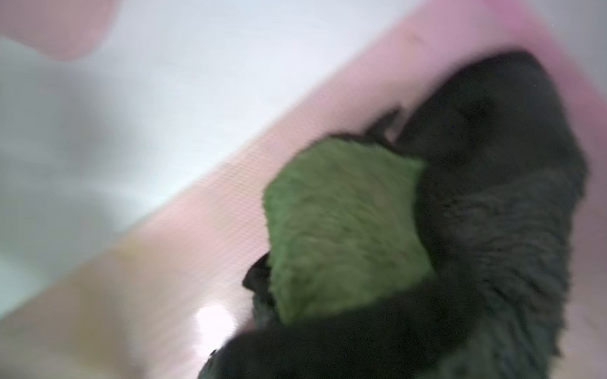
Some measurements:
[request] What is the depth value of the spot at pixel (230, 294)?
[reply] 5.6 inches
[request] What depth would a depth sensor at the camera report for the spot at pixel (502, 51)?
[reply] 4.3 inches
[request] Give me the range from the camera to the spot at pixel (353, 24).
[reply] 4.9 inches
